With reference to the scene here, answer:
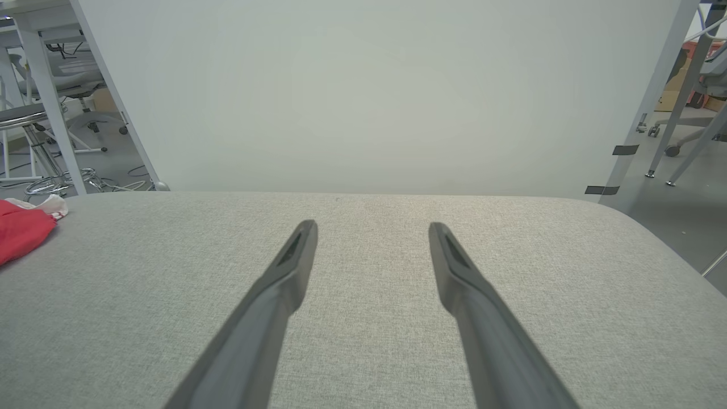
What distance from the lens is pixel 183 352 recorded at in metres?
0.23

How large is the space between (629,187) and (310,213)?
1469 millimetres

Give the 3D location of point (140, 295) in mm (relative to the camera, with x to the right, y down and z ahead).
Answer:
(-234, 96, 286)

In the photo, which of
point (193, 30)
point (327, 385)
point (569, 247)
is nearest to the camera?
point (327, 385)

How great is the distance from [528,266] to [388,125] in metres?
0.40

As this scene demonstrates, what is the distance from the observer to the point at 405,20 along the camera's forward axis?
1.627ft

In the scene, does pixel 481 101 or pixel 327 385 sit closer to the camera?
pixel 327 385

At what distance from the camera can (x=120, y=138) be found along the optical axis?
221.0 cm

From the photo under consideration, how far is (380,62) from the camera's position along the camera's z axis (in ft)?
1.77

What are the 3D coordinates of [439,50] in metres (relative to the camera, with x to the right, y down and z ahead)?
(0.141, -0.283, 0.510)

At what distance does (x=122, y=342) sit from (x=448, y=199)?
43.0 centimetres

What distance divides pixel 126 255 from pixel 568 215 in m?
0.60

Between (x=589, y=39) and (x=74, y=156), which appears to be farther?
(x=74, y=156)

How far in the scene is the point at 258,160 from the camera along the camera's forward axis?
718mm

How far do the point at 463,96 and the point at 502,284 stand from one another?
0.40m

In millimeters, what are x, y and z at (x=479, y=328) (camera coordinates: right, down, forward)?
(28, 31, 68)

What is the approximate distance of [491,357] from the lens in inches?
2.40

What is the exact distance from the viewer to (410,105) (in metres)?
0.57

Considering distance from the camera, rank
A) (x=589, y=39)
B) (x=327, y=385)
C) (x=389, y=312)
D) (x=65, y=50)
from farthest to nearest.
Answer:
(x=65, y=50) → (x=589, y=39) → (x=389, y=312) → (x=327, y=385)

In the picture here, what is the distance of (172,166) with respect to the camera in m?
0.79

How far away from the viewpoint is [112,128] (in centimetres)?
229.0

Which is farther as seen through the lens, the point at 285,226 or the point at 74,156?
the point at 74,156

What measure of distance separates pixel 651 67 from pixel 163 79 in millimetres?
994
